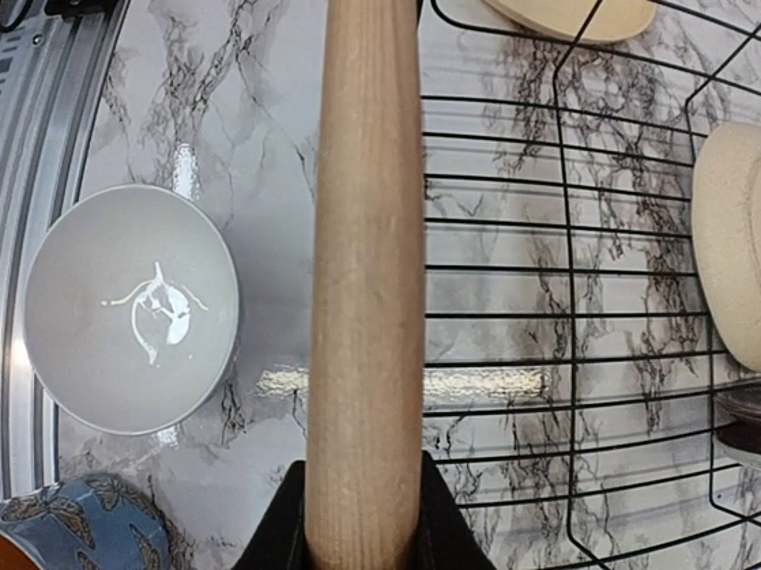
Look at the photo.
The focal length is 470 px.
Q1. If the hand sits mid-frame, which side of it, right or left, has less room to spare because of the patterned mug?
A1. Left

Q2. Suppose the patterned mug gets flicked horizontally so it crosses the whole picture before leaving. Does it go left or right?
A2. Right

